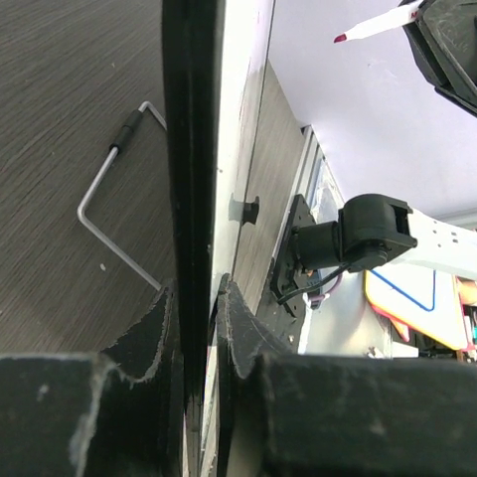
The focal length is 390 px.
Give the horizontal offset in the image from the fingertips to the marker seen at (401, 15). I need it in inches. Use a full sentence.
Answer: Measured sideways from the fingers, the position of the marker seen at (401, 15) is 4.5 inches right.
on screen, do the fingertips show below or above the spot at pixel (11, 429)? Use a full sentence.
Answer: The fingertips appear above the spot at pixel (11, 429) in the shot.
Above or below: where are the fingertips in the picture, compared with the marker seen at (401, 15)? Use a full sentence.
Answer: In the picture, the fingertips are below the marker seen at (401, 15).
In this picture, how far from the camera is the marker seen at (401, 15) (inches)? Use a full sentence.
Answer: From the lens, the marker seen at (401, 15) is about 8.5 inches away.
